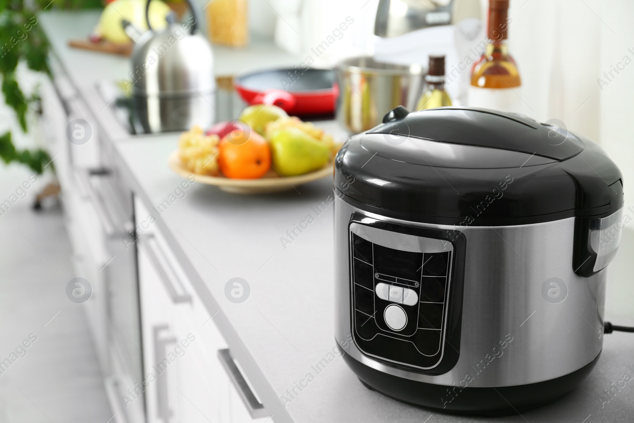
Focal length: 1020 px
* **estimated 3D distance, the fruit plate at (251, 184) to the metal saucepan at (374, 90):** 1.1 ft
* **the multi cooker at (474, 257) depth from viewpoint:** 3.6 ft
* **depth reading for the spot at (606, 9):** 4.5 ft
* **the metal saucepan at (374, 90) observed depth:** 5.9 ft
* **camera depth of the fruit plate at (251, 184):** 5.3 ft
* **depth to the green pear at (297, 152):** 5.4 ft
